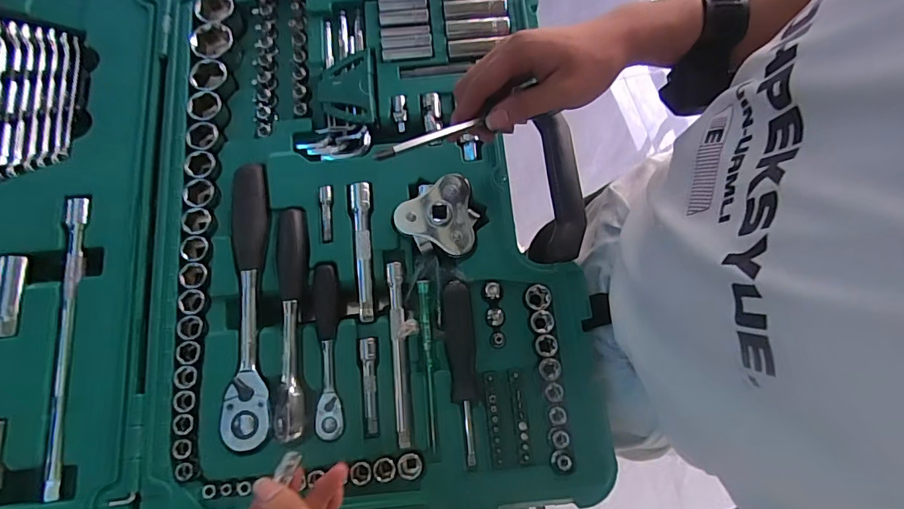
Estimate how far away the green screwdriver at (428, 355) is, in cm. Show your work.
Opposite edges: (423, 279), (435, 452)
Real span parallel to the image plane ≈ 14.6 cm
Apparent span = √((435 − 423)² + (452 − 279)²) = 173 px
Focal length ≈ 480 px
Distance = focal length × real span ÷ apparent span = 480 × 14.6 ÷ 173 = 40.5 cm
